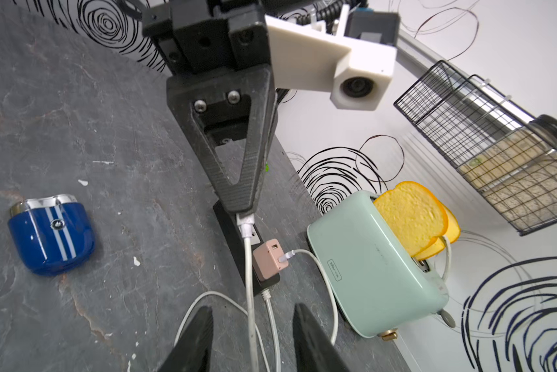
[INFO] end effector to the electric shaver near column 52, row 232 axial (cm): 9.8
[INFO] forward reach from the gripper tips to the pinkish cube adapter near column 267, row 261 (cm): 16.8
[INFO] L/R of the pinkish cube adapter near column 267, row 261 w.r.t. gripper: right
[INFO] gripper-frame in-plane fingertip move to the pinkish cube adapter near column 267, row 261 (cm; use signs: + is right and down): 1.6, 13.0
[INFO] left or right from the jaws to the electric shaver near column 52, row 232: left
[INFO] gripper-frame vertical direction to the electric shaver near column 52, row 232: down
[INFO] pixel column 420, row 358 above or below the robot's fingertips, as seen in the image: below
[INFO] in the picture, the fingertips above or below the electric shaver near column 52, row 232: below
